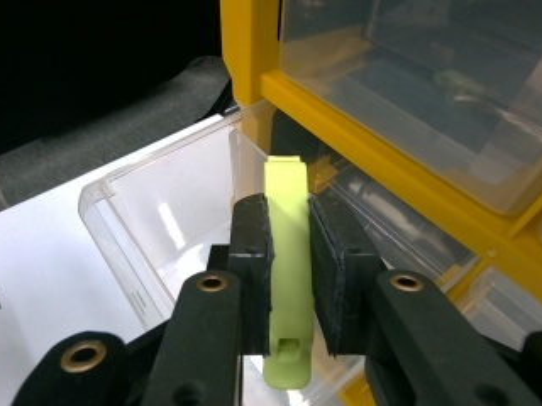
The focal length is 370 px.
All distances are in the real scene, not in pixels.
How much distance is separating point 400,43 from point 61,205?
0.387 metres

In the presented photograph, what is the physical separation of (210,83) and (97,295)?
139.0cm

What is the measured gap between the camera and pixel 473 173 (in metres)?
0.121

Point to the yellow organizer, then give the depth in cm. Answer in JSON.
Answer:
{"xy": [254, 51], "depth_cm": 16.6}

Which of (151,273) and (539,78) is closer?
(539,78)

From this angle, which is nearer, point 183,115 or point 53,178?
point 53,178

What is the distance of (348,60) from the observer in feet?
0.457

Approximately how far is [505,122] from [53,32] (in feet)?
4.281

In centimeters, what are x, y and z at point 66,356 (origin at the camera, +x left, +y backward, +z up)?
(3.1, -5.5, -2.3)

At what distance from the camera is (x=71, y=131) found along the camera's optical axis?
4.463 feet

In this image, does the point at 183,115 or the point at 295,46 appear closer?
the point at 295,46

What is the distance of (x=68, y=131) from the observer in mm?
1354

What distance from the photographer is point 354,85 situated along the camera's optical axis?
5.59 inches

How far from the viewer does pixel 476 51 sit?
104 mm

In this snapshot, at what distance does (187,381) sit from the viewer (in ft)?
0.154

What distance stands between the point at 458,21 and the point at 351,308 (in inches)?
3.36

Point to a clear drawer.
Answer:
(154,229)

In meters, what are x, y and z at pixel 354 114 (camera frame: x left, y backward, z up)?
(-0.033, -0.148, 0.036)

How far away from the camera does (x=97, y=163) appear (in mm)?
1264
